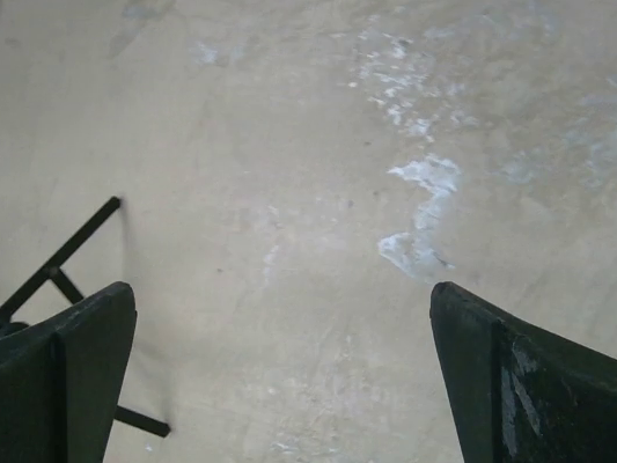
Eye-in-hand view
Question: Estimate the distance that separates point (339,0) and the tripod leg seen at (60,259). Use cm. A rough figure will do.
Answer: 23

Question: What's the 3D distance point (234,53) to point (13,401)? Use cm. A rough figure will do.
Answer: 25

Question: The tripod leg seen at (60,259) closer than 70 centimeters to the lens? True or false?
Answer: True

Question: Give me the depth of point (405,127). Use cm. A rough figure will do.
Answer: 24

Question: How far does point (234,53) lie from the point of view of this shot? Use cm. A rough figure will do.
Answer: 29

